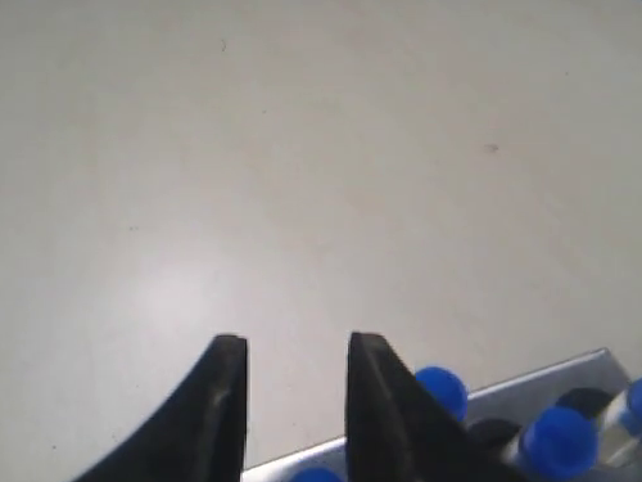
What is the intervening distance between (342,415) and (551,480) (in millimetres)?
139

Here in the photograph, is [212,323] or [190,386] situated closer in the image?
[190,386]

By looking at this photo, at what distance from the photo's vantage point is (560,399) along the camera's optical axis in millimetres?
167

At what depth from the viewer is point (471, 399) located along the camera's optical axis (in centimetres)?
16.7

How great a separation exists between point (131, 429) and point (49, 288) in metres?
0.09

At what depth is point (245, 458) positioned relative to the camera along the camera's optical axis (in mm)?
247

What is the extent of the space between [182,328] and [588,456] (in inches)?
7.93

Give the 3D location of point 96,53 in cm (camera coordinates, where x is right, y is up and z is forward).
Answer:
(-16.9, 14.1, 46.8)

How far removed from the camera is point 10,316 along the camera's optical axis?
29.7cm

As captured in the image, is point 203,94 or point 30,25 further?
point 30,25

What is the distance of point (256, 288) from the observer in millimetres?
305

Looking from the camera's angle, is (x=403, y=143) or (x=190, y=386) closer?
(x=190, y=386)

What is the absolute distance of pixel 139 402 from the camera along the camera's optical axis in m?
0.26

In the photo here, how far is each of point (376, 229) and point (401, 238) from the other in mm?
14

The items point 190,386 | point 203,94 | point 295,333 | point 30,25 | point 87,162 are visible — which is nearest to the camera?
point 190,386

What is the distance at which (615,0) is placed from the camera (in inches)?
19.49

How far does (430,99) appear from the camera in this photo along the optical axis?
41.0 centimetres

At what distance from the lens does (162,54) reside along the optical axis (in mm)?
463

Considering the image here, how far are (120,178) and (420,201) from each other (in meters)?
0.17

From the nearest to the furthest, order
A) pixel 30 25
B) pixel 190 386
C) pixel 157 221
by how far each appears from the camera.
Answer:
1. pixel 190 386
2. pixel 157 221
3. pixel 30 25

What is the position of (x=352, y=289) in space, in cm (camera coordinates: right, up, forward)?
(1.5, -2.3, 30.2)

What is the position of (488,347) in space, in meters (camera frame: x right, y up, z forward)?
(0.072, -0.046, 0.279)

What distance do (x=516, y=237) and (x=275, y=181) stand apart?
0.13m
